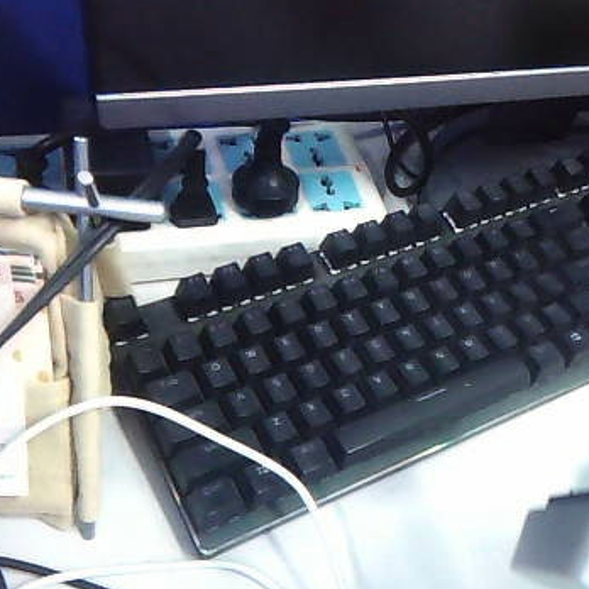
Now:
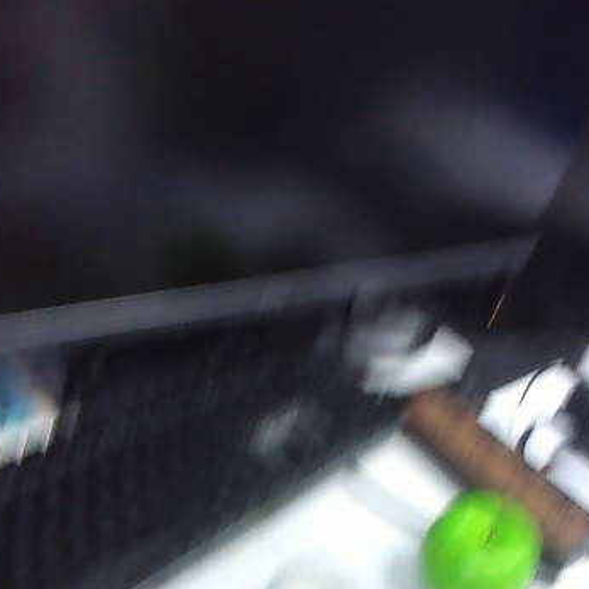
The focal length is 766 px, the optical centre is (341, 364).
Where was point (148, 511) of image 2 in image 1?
[486, 344]
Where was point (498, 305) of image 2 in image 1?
out of view
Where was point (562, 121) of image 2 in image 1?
out of view
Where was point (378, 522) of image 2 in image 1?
out of view
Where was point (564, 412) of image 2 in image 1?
out of view
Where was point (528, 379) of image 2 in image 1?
out of view
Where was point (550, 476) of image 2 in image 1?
out of view
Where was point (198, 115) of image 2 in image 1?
out of view
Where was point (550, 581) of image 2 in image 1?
out of view
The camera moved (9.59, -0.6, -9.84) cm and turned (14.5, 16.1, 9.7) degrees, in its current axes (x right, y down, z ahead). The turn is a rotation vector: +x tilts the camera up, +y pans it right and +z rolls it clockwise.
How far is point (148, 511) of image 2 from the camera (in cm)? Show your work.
Match in image 1: (486, 344)
Lens distortion: small
Without the rotation = (486, 344) rotated by (-14.5, -16.1, -9.7) degrees = (281, 534)
Shift in x = 281 - 148 = 133 px
Pixels from centre = 281 - 341 = -60 px
Depth = (focal length × move right - pixels from centre × move ahead) / shift = (766 × 9.59 - (-60) × (-9.84)) / 133 = (7345.94 - 590.4) / 133 = 6755.54 / 133 = 50.8 cm
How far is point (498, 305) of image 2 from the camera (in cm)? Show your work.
Match in image 1: out of view, so can't triangulate
Depth by eye ≈ 83.0 cm
